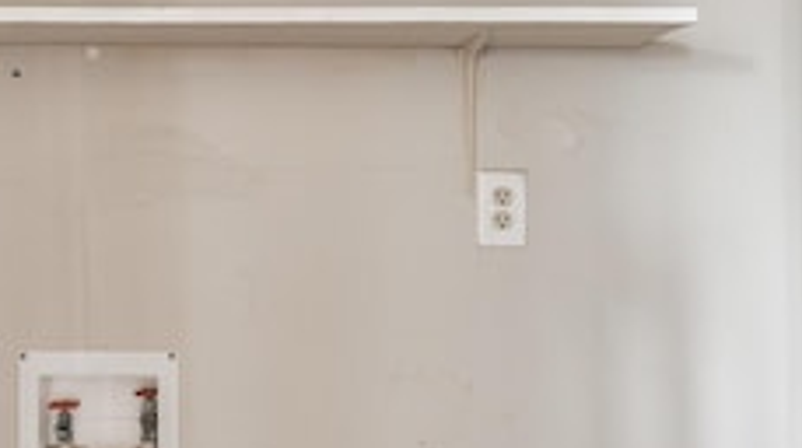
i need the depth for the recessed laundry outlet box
6.1 ft

